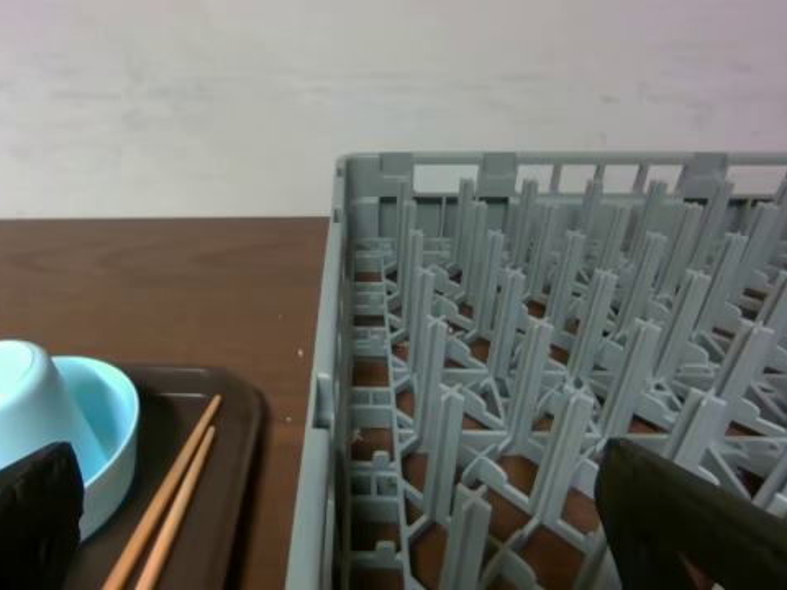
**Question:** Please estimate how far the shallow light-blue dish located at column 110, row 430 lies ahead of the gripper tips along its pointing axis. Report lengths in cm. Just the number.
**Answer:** 17.3

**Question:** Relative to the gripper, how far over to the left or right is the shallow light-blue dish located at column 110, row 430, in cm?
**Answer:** 12.6 left

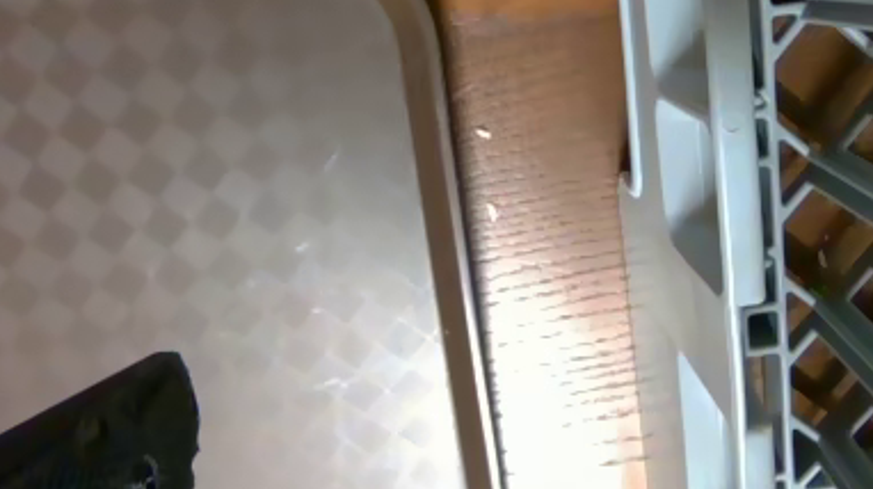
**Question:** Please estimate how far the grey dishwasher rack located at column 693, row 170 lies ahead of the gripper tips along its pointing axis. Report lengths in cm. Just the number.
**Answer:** 7.8

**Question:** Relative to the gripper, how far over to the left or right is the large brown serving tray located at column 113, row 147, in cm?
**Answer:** 13.7 left

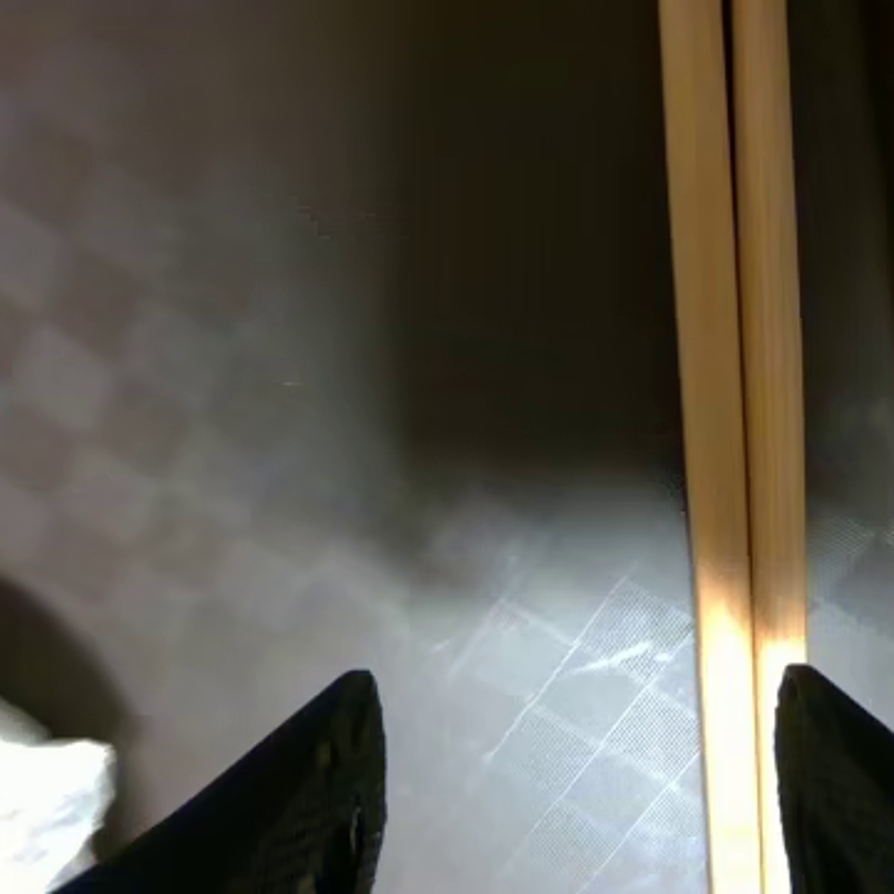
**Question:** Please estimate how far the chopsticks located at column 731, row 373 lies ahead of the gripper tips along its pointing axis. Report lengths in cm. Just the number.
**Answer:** 2.4

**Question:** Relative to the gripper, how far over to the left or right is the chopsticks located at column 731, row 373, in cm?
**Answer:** 2.1 right

